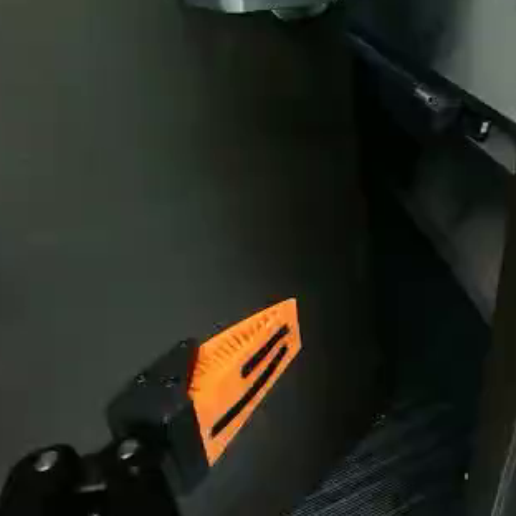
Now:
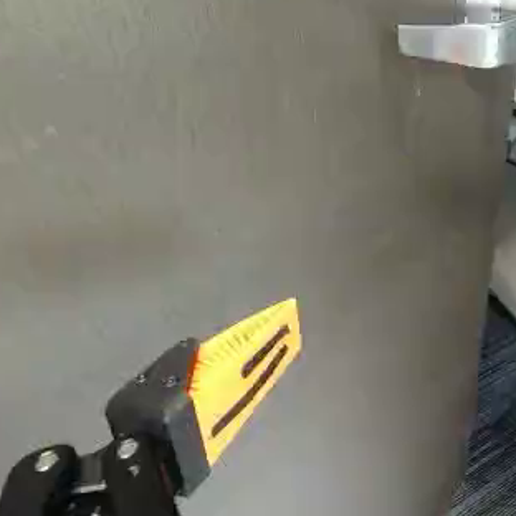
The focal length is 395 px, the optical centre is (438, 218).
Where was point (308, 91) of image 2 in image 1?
[117, 25]
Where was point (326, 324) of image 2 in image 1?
[163, 196]
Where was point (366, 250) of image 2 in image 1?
[195, 148]
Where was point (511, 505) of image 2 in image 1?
[423, 442]
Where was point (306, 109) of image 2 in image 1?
[118, 36]
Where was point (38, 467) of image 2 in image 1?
on the gripper
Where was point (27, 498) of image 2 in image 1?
on the gripper
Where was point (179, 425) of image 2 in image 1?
on the gripper
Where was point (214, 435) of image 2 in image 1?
on the gripper
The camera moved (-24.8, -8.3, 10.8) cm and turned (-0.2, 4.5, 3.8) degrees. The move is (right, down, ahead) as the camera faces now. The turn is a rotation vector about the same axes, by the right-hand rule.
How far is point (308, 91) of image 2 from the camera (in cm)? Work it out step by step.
Same point in image 1: (117, 25)
Lens distortion: small
Without the rotation = (117, 25) rotated by (0.2, -4.5, -3.8) degrees = (48, 34)
Parallax in x = 48 - 308 = -260 px
Pixels from centre = 48 - 438 = -390 px
Depth = (focal length · move right - pixels from centre · move ahead) / parallax = (395 · (-24.8) - (-390) · 10.8) / (-260) = (-9796 - (-4212)) / (-260) = -5584 / (-260) = 21.5 cm
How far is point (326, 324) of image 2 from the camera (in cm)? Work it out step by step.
Same point in image 1: (163, 196)
Lens distortion: small
Without the rotation = (163, 196) rotated by (0.2, -4.5, -3.8) degrees = (113, 214)
Parallax in x = 113 - 326 = -213 px
Pixels from centre = 113 - 438 = -325 px
Depth = (focal length · move right - pixels from centre · move ahead) / parallax = (395 · (-24.8) - (-325) · 10.8) / (-213) = (-9796 - (-3510)) / (-213) = -6286 / (-213) = 29.5 cm
